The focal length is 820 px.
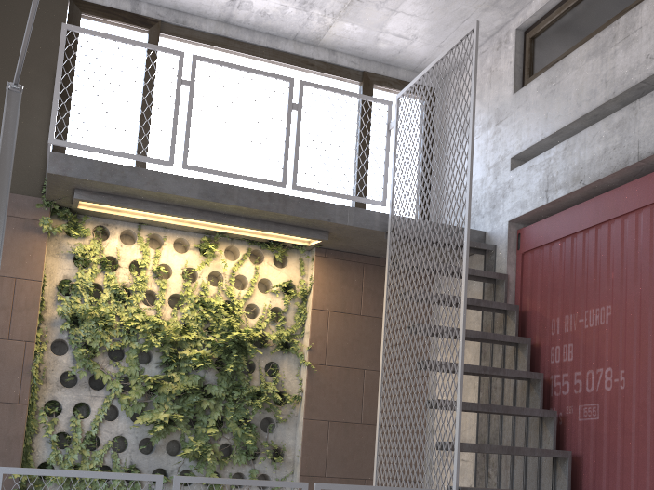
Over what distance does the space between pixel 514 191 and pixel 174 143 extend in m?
2.81

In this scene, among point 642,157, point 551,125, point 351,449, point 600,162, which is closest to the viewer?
point 642,157

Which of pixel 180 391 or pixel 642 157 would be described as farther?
pixel 180 391

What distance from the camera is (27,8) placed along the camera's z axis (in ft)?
23.7

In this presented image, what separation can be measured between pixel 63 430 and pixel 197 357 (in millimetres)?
1239

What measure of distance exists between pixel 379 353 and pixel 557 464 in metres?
2.26

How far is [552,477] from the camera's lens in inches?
225

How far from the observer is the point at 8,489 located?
628 centimetres

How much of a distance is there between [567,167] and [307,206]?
2.06 m

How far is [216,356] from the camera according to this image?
709 centimetres

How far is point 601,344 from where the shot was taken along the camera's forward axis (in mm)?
5668

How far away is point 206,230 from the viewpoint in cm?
729

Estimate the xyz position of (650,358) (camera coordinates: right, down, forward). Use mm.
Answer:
(2102, 731, 5183)

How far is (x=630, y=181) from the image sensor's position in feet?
19.2

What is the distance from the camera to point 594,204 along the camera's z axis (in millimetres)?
6012

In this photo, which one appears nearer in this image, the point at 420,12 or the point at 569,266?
the point at 569,266

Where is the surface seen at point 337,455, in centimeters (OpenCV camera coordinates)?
(9, 189, 719)

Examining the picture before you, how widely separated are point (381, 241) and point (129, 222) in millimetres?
2197

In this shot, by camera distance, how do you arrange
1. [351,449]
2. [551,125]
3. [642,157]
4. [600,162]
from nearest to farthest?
[642,157]
[600,162]
[551,125]
[351,449]

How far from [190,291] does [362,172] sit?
2098 millimetres

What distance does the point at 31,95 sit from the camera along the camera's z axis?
708cm

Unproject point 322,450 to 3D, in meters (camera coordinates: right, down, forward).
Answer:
(-0.05, 1.84, 7.15)
